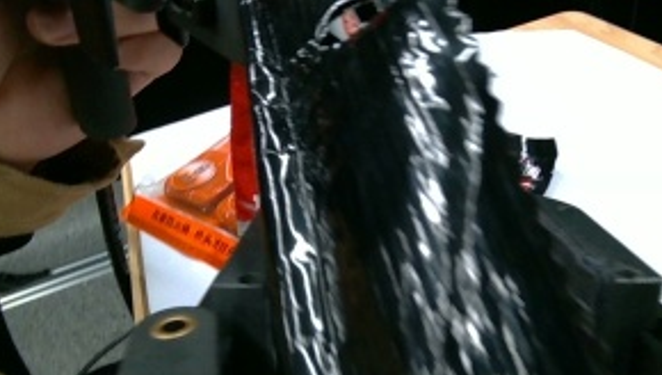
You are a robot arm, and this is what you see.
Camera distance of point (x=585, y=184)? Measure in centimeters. Roughly 36.1 centimeters.
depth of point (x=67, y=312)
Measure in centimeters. Roughly 127.8 centimeters.
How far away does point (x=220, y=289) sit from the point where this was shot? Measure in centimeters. Roughly 7.6 centimeters.
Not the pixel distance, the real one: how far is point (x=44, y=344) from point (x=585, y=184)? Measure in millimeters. Roughly 1268 millimeters.
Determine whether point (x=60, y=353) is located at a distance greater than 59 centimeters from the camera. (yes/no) Yes.
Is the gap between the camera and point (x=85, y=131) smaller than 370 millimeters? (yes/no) Yes.
